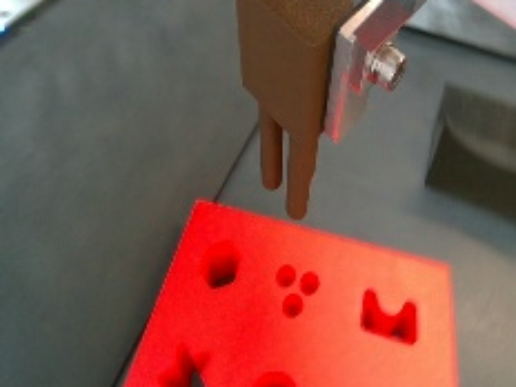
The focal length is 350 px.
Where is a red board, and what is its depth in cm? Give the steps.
Pixel: (354, 334)
Opposite edges: (152, 315), (452, 315)
Size in pixels = 452 - 152 = 300 px
Actual size: about 23.7 cm
Depth = focal length * actual size / size in pixels = 350 * 23.7 / 300 = 27.6 cm
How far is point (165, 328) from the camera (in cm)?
27.1
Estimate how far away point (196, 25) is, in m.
0.41
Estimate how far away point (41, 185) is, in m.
0.28
